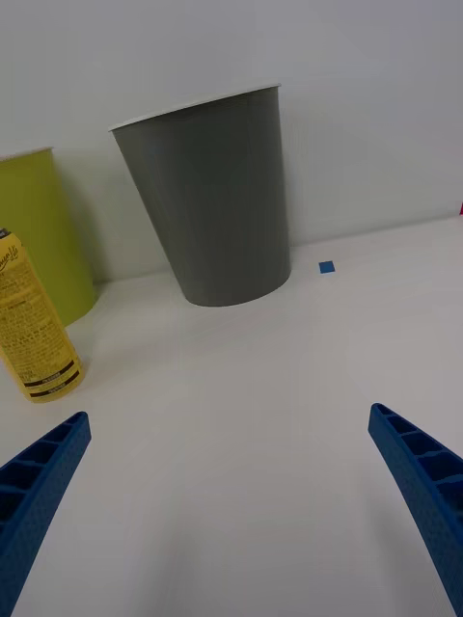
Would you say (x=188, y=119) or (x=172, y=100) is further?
(x=172, y=100)

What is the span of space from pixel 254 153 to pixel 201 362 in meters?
0.23

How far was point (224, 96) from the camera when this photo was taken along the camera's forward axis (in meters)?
0.37

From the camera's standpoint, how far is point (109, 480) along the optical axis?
0.901 feet

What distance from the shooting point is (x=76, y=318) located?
555 mm

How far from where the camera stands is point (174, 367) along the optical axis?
1.268 feet

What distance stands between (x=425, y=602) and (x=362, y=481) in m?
0.07

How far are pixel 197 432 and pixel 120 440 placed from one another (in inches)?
2.62

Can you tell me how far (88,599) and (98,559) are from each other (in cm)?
2.1

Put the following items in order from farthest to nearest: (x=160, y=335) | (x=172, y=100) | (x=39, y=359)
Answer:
1. (x=172, y=100)
2. (x=160, y=335)
3. (x=39, y=359)

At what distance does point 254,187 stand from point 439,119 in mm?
312

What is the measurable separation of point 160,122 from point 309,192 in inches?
11.09

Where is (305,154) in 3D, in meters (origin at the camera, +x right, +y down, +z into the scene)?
(0.110, -0.227, 0.554)

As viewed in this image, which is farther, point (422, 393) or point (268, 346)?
point (268, 346)

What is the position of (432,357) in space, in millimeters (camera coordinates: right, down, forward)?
(169, 40, 314)

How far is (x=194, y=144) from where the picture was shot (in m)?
0.38

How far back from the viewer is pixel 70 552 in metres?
0.23

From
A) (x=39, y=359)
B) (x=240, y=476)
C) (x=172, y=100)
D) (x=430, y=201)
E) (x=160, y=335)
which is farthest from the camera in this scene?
(x=430, y=201)

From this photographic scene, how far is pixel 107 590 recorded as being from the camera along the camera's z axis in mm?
207

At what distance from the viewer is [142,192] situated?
444 mm

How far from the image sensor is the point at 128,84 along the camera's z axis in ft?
1.70

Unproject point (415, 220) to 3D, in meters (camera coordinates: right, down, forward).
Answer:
(0.293, -0.141, 0.595)

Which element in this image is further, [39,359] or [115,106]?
[115,106]
